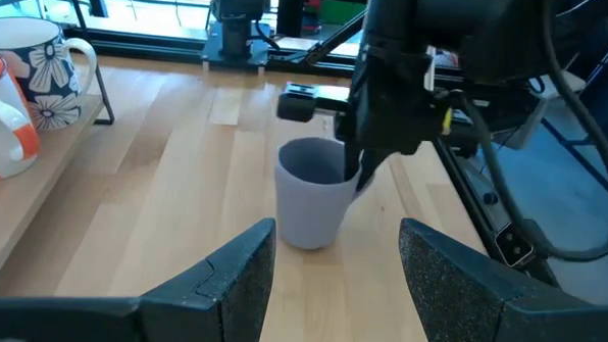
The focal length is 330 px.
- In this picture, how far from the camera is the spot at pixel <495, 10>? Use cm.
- 19.1 centimetres
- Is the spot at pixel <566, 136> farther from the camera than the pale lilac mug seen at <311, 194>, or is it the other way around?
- The spot at pixel <566, 136>
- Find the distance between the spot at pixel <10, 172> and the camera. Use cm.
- 33.6 centimetres
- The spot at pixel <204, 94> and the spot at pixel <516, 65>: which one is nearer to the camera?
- The spot at pixel <516, 65>
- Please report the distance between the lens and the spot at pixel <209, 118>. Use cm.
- 52.8 centimetres
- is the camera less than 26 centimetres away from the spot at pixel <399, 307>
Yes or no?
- No
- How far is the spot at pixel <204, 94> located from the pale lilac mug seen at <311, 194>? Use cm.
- 35.7 centimetres
